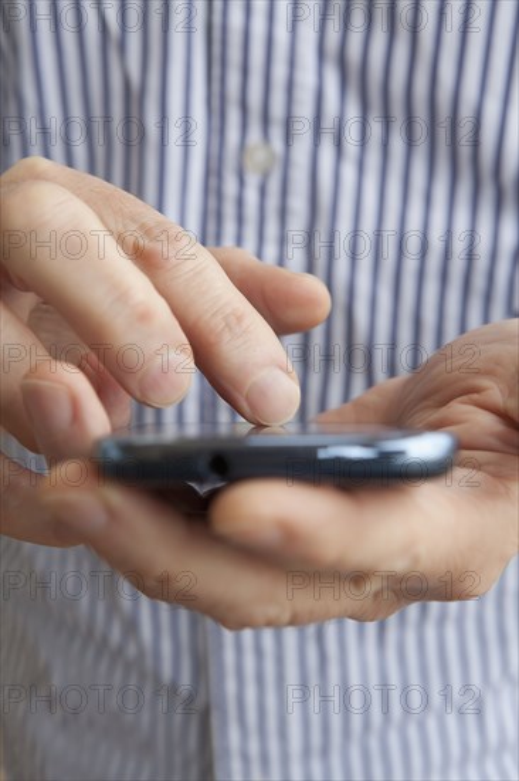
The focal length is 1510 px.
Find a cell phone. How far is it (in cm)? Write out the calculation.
Location: (274, 455)
Endpoints: (95, 455), (453, 455)
Size in the image = 453 − 95 = 358 px
Physical size ≈ 7.0 cm
Distance = focal length × physical size ÷ size in the image = 1510 × 7.0 ÷ 358 = 29.5 cm
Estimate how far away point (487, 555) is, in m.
0.348
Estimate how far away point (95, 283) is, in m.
0.359
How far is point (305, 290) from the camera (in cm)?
40.8
